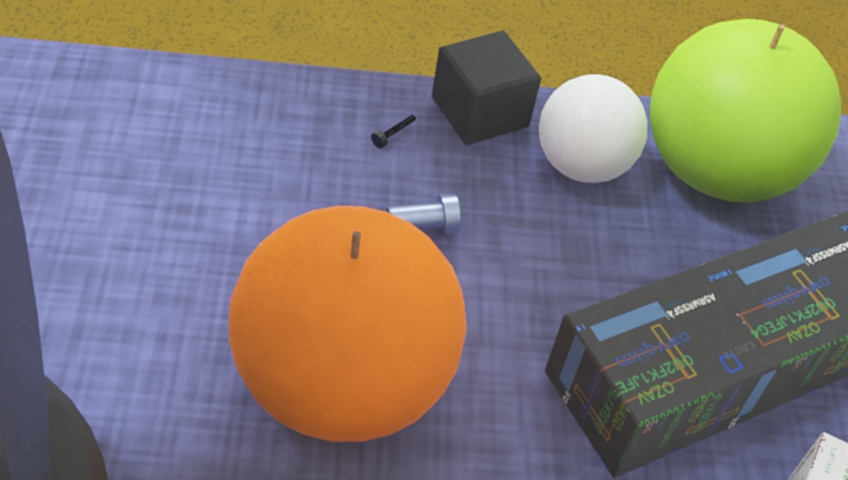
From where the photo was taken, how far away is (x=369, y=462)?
0.377 metres

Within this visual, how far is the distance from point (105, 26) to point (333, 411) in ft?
3.756

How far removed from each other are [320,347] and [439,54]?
0.176 meters

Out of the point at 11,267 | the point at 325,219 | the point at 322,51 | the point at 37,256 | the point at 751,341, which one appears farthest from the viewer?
the point at 322,51

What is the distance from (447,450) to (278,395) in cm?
6.9

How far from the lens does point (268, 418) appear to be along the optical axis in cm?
38.3

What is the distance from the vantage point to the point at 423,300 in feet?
1.122

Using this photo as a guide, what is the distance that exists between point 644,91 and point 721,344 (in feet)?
3.514

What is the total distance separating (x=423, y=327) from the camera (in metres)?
0.341

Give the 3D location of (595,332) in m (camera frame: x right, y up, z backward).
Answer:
(0.056, -0.030, -0.376)

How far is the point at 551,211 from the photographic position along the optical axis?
45.5 cm

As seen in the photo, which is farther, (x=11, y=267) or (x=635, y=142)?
(x=635, y=142)

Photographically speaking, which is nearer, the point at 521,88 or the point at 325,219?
the point at 325,219

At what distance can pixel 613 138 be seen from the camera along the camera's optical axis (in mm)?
436

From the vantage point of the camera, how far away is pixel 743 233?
459mm

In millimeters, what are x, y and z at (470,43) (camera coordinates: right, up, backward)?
(19, 80, -467)

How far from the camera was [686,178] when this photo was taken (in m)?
0.450
